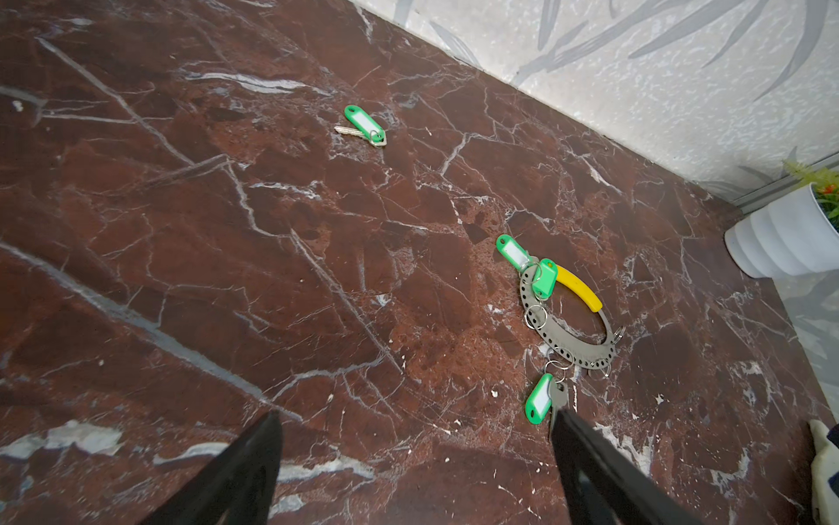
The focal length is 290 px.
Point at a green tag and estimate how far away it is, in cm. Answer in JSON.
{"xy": [362, 121], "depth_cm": 31.0}
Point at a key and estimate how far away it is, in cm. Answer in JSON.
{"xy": [557, 390], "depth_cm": 27.8}
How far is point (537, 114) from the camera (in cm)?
45.1
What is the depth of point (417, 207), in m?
0.30
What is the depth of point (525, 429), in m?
0.26
